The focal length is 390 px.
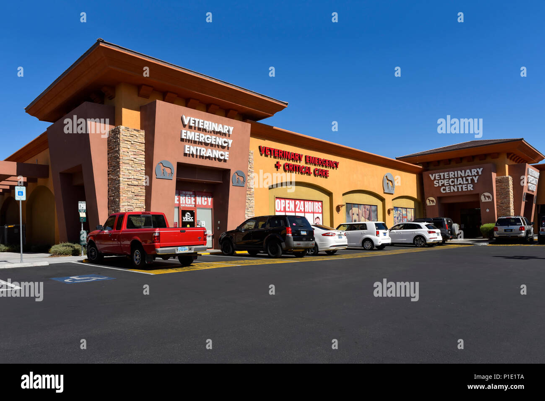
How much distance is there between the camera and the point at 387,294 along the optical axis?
319 inches

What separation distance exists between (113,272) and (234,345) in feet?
28.6

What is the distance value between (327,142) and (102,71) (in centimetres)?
1710

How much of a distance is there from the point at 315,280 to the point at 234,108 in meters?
16.4

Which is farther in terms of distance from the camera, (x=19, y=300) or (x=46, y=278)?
(x=46, y=278)

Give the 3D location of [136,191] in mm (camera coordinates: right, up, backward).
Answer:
(-6760, 457, -19094)

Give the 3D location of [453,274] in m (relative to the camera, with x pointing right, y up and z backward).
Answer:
(5.24, -2.14, -11.14)

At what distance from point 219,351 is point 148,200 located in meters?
16.0

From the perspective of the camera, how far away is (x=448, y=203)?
43531 mm

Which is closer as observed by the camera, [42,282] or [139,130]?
[42,282]

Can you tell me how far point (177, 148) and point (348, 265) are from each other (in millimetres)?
11382

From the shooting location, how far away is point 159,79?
19.9m

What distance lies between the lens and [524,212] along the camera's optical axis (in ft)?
142

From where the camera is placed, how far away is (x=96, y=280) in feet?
34.3

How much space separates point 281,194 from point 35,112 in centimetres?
1731

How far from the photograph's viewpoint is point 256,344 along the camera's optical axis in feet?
15.7

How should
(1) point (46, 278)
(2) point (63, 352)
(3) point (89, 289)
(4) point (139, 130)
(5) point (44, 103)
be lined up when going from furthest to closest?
1. (5) point (44, 103)
2. (4) point (139, 130)
3. (1) point (46, 278)
4. (3) point (89, 289)
5. (2) point (63, 352)

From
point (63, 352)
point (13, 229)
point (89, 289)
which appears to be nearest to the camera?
point (63, 352)

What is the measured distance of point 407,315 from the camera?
6320 millimetres

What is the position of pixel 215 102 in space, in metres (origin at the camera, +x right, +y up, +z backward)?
(-3.38, 5.87, -22.95)

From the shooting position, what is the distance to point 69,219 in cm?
2309

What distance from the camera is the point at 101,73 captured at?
738 inches

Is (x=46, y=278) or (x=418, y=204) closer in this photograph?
(x=46, y=278)
